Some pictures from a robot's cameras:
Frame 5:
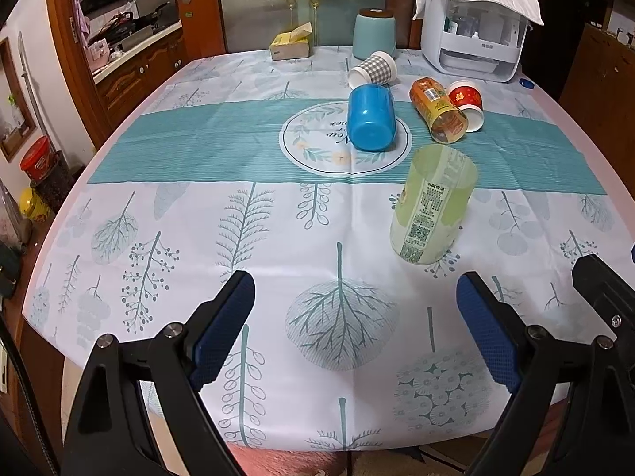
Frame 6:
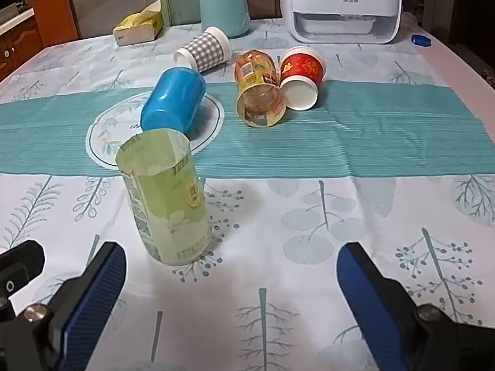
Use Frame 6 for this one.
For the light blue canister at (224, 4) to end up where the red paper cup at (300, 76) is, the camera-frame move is 11 cm to the right, 22 cm down and 23 cm back.
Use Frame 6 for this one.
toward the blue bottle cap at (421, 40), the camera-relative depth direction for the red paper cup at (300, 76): farther
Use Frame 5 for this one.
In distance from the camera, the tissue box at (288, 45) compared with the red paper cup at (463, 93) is farther.
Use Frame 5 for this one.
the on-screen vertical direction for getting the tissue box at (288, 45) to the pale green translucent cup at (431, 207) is down
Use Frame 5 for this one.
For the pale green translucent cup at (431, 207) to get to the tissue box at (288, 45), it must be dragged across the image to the left.
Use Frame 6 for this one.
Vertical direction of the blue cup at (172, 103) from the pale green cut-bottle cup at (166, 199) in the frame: up
